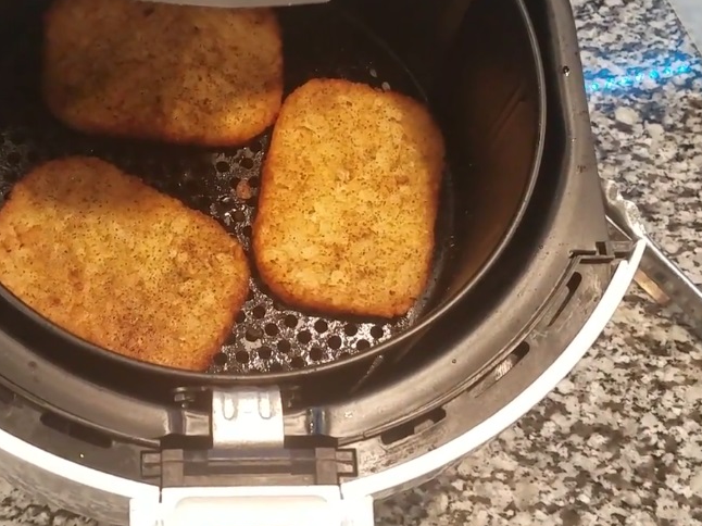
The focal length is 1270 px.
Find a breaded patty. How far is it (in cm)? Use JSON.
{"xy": [118, 263], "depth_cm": 48.1}
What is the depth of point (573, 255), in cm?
37.0
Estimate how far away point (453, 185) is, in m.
0.508
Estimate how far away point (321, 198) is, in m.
0.503
